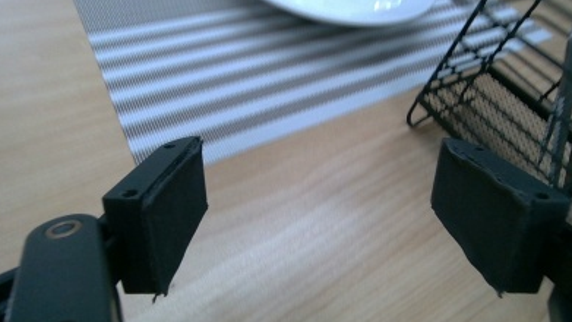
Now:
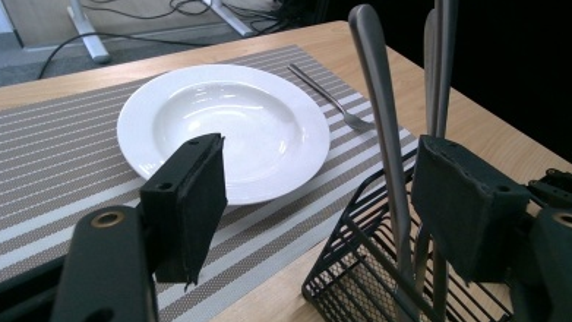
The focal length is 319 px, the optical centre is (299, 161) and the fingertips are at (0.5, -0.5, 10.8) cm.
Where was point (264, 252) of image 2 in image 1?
[359, 83]
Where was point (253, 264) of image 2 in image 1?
[351, 91]
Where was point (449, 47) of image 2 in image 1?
out of view
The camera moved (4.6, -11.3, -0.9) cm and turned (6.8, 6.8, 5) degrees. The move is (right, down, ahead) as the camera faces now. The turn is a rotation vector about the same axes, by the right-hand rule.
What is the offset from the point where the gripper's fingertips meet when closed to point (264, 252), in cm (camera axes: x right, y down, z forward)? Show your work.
Same point in image 1: (359, 83)
Lens distortion: small
Without the rotation = (359, 83) rotated by (-6.8, -6.8, -5) degrees = (314, 120)
Disparity in y = 120 - 252 = -132 px
Pixels from centre = 120 - 161 = -41 px
Depth = (focal length * move down - pixels from centre * move ahead) / disparity = (319 * (-11.3) - (-41) * (-0.9)) / (-132) = (-3604.7 - 36.9) / (-132) = -3641.6 / (-132) = 27.6 cm
Right of the camera = (x - centre x) * depth / focal length = (264 - 299) * 27.6 / 319 = -3.0 cm
Down from the camera = (y - centre y) * depth / focal length = (252 - 161) * 27.6 / 319 = 7.9 cm
Offset = (right, down, depth) - fingertips = (-3.0, 7.9, 27.6) - (0.5, -0.5, 10.8) = (-3.5, 8.4, 16.8) cm
Between the fingers? no
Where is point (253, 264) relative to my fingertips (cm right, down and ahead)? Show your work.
Same point in image 1: (351, 91)
Lens distortion: small
Without the rotation = (351, 91) rotated by (-6.8, -6.8, -5) degrees = (308, 128)
Disparity in y = 128 - 264 = -136 px
Pixels from centre = 128 - 161 = -33 px
Depth = (focal length * move down - pixels from centre * move ahead) / disparity = (319 * (-11.3) - (-33) * (-0.9)) / (-136) = (-3604.7 - 29.7) / (-136) = -3634.4 / (-136) = 26.7 cm
Right of the camera = (x - centre x) * depth / focal length = (253 - 299) * 26.7 / 319 = -3.9 cm
Down from the camera = (y - centre y) * depth / focal length = (264 - 161) * 26.7 / 319 = 8.6 cm
Offset = (right, down, depth) - fingertips = (-3.9, 8.6, 26.7) - (0.5, -0.5, 10.8) = (-4.4, 9.1, 15.9) cm
Between the fingers? no
